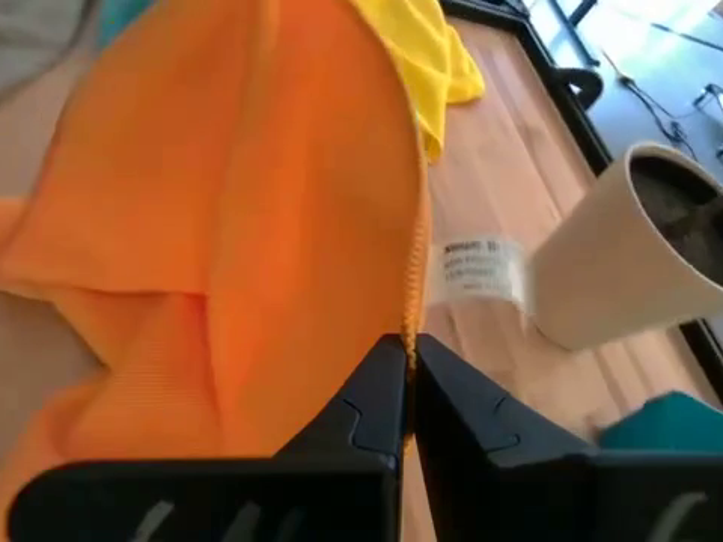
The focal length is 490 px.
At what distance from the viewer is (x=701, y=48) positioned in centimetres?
389.1

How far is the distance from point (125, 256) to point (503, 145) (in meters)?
0.426

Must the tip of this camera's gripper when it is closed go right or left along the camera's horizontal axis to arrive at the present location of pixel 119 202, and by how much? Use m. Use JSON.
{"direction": "left", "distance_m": 0.133}

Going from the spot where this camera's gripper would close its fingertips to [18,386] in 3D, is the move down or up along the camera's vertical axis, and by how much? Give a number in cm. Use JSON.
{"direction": "down", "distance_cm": 3.9}

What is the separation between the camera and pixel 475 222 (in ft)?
1.506

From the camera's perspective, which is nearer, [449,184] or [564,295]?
[564,295]

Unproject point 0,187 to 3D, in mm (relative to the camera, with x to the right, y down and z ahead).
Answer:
(-219, -51, 293)

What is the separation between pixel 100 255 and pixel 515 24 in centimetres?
65.3

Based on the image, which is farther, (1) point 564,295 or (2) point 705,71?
(2) point 705,71

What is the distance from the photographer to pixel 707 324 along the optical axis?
0.488 meters

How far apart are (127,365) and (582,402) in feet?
1.110

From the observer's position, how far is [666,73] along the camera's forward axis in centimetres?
333.0

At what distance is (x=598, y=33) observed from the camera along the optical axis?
10.587 feet

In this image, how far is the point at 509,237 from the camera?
46.7 centimetres

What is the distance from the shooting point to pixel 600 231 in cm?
33.5

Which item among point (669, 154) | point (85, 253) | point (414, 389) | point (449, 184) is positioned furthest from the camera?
point (449, 184)

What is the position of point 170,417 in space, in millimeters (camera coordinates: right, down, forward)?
(-92, 71, 236)

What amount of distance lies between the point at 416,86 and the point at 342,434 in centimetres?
47.1

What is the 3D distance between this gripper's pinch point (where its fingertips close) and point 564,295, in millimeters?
307

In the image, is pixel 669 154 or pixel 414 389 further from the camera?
pixel 669 154

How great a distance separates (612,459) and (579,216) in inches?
14.30

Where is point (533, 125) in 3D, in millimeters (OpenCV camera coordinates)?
(210, -177, 593)

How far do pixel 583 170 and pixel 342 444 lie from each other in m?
0.607

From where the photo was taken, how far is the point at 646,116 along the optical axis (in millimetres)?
2853

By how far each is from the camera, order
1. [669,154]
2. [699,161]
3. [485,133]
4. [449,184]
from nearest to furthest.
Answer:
[669,154], [449,184], [485,133], [699,161]

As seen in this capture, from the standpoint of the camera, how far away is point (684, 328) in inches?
19.66

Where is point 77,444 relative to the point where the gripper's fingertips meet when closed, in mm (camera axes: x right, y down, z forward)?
(-142, 62, 115)
